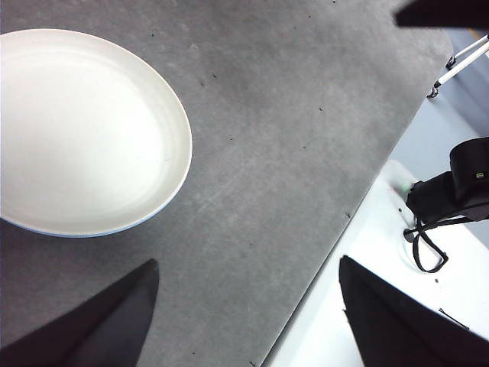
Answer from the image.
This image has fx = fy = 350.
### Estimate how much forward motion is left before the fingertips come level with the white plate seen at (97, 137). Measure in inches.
approx. 8.6in

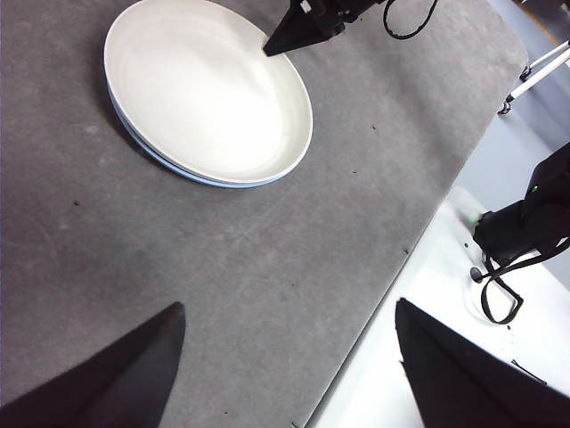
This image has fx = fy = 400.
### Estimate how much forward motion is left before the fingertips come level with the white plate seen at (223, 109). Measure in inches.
approx. 12.4in

